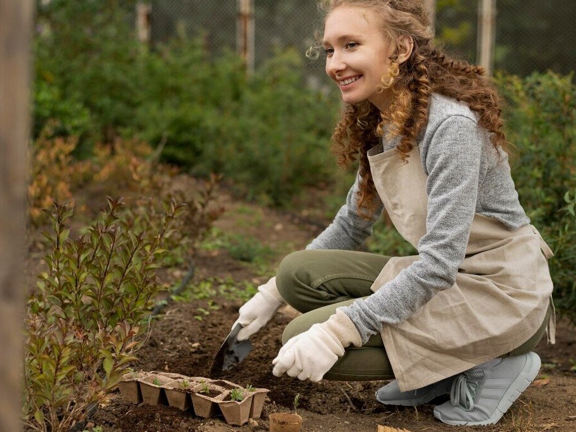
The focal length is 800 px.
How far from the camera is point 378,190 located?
267 cm

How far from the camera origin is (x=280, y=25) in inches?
412

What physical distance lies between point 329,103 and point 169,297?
12.2 feet

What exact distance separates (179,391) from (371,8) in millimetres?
1305

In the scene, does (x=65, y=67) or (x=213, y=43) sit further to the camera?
(x=213, y=43)

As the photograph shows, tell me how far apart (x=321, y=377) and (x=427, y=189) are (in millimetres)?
646

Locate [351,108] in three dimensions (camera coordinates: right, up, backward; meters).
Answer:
(0.22, 0.37, -2.76)

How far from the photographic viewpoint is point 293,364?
2284mm

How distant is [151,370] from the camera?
2.82 m

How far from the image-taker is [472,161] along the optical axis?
2332 millimetres

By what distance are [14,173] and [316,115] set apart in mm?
5666

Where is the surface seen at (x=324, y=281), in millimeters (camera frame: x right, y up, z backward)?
(123, -222, -2726)

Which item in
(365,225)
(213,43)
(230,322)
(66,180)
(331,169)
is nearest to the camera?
(365,225)

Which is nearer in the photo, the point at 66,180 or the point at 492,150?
the point at 492,150

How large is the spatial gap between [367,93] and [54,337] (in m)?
1.18

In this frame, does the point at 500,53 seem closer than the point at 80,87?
No

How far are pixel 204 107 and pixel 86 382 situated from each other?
550 cm

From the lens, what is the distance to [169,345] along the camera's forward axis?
10.3 feet

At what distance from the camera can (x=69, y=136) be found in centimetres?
667

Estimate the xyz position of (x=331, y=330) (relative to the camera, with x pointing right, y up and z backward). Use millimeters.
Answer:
(125, -331, -2319)

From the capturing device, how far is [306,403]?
109 inches

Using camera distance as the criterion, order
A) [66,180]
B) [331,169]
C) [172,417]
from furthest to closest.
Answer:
[331,169]
[66,180]
[172,417]

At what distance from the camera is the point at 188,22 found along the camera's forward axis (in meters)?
10.3
